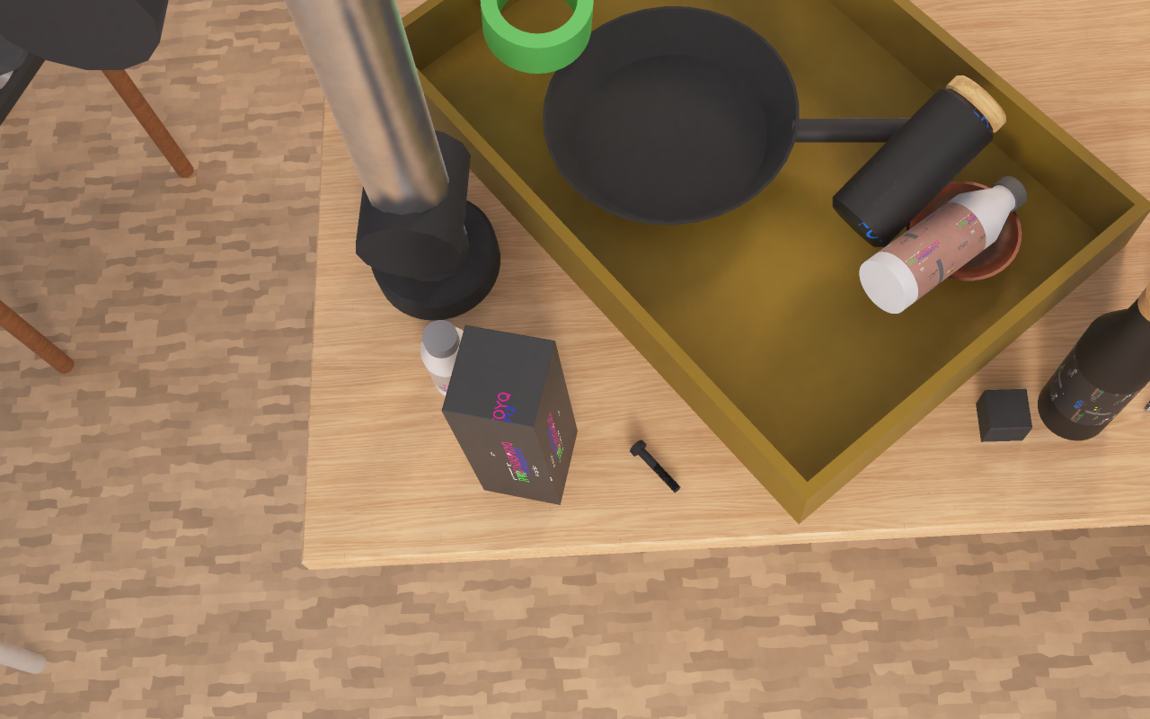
Estimate how far from the lens the surface at column 379, row 660 is. No need to be exact. Answer in a sentence.
=> In this image, the depth of the surface at column 379, row 660 is roughly 1.77 metres.
distance from camera to the bolt at column 653, row 465? No need to be exact. Answer in a sentence.
=> From the lens, the bolt at column 653, row 465 is about 1.08 metres away.
Could you tell me how far apart the pan at column 681, row 117 and the box at column 512, row 413 really are? No need to be exact. Answer in a sentence.
=> As the crow flies, the pan at column 681, row 117 to the box at column 512, row 413 is 0.44 metres.
Estimate the real-world distance between the jar at column 919, row 161 and the surface at column 420, row 634. No need to be exact. Answer in a sentence.
=> A string stretched from the jar at column 919, row 161 to the surface at column 420, row 634 would measure 1.05 metres.
From the camera's point of view, how much farther is the surface at column 666, row 548 than the box at column 512, row 413? No need to be exact. Answer in a sentence.
=> Subtracting the depth of the box at column 512, row 413 from that of the surface at column 666, row 548 gives 0.19 metres.
distance from camera to the jar at column 919, row 161? No need to be exact. Answer in a sentence.
=> Seen from the camera, the jar at column 919, row 161 lies at a depth of 1.06 metres.
Give me the depth of the pan at column 681, row 117. No need to be exact. Answer in a sentence.
=> From the look of it, the pan at column 681, row 117 is 1.22 metres from the camera.
how far is the bolt at column 653, row 465 from the surface at column 450, row 566 in real life
No need to be exact. Answer in a sentence.
=> A string stretched from the surface at column 450, row 566 to the bolt at column 653, row 465 would measure 0.80 metres.
